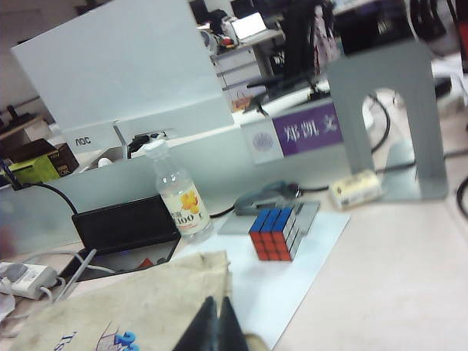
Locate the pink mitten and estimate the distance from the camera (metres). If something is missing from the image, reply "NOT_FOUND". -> NOT_FOUND
